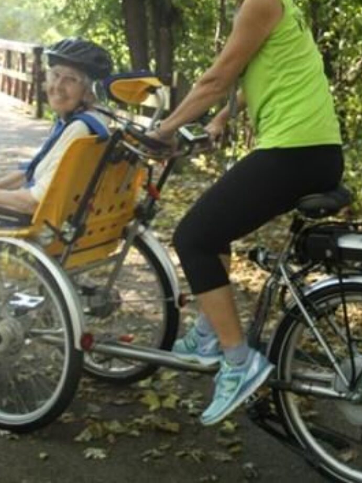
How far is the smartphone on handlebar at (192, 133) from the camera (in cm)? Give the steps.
Edge pixels: (178, 135), (209, 135)
Physical size ≈ 12.8 cm
Size in pixels = 209 - 178 = 31 px
Focal length ≈ 960 px
Distance from the camera = focal length · physical size / size in pixels = 960 · 12.8 / 31 = 396.4 cm
